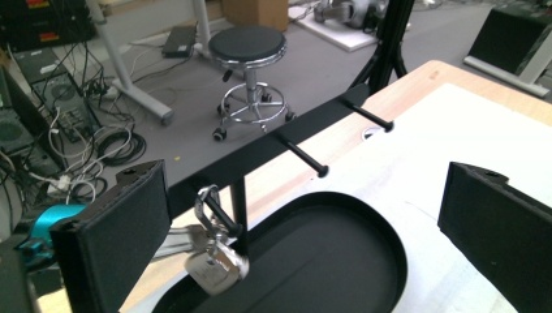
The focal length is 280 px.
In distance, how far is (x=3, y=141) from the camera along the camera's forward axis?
107.3cm

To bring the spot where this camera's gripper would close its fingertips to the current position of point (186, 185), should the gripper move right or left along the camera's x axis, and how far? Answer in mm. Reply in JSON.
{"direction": "left", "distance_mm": 60}

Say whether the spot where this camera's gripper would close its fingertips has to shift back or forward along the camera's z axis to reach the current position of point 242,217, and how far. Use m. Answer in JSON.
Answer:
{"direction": "forward", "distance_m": 0.130}

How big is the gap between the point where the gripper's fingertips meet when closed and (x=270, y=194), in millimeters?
296

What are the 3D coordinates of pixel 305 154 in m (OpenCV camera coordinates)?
(0.019, -0.001, 0.184)

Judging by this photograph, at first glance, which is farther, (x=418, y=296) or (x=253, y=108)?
(x=253, y=108)

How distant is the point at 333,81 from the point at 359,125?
1.42 metres

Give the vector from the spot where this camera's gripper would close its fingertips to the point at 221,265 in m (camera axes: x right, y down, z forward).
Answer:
(-0.042, 0.057, 0.053)

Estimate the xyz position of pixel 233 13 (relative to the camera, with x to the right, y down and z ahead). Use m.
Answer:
(-0.370, -1.243, 2.454)

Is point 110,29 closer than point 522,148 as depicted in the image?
No

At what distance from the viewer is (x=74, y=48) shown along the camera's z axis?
2.02 metres

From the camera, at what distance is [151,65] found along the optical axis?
194.9cm

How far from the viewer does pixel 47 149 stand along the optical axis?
1214mm

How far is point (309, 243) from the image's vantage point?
0.34 meters

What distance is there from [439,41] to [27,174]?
2.78m

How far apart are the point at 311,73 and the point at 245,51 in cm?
93.1

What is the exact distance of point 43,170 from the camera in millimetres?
1221

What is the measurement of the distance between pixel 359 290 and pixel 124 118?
5.213ft

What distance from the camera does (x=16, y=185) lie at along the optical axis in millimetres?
1145

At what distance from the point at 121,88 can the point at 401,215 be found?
5.673 feet

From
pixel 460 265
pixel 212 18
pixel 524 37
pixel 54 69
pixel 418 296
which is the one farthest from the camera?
pixel 212 18

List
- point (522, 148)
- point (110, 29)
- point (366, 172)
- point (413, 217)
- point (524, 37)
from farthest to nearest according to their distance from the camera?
point (524, 37), point (110, 29), point (522, 148), point (366, 172), point (413, 217)

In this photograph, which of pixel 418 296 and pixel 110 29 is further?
pixel 110 29

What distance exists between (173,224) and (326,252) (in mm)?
199

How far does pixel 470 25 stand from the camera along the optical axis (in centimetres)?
247.4

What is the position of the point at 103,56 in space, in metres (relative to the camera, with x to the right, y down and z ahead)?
(-1.236, -0.713, 2.007)

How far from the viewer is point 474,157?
1.431ft
